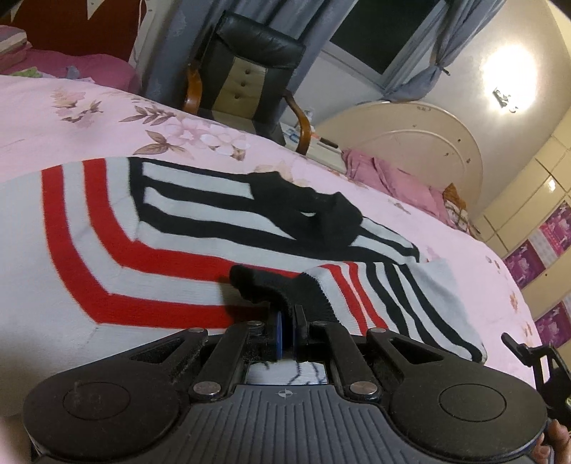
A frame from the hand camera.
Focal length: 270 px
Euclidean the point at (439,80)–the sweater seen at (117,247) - 1.884 metres
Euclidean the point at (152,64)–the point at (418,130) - 1.658 metres
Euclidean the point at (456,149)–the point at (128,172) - 2.175 metres
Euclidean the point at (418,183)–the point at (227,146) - 1.864 metres
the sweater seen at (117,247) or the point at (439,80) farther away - the point at (439,80)
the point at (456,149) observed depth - 1.655 metres
